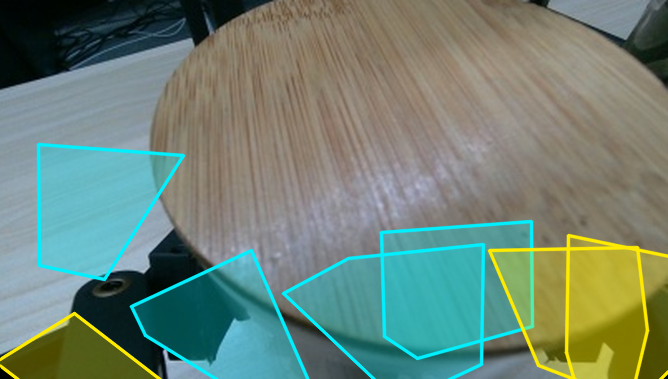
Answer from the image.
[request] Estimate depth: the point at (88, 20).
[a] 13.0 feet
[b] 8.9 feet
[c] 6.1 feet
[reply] [c] 6.1 feet
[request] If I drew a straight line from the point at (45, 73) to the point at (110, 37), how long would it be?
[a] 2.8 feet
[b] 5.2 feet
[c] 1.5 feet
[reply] [c] 1.5 feet
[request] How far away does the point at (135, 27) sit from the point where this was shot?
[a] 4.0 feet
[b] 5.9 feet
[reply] [b] 5.9 feet
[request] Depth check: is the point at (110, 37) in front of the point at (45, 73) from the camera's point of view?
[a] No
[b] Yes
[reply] [a] No
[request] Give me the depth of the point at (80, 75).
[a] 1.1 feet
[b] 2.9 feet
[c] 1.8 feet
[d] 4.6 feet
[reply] [a] 1.1 feet
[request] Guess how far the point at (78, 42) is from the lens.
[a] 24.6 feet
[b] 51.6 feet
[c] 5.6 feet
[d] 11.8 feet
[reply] [c] 5.6 feet
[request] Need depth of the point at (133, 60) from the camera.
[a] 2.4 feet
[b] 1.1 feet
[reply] [b] 1.1 feet
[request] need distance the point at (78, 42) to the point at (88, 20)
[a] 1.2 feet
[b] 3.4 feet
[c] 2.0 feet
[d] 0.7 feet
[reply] [d] 0.7 feet
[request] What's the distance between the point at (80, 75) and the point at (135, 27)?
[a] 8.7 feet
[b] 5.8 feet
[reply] [b] 5.8 feet
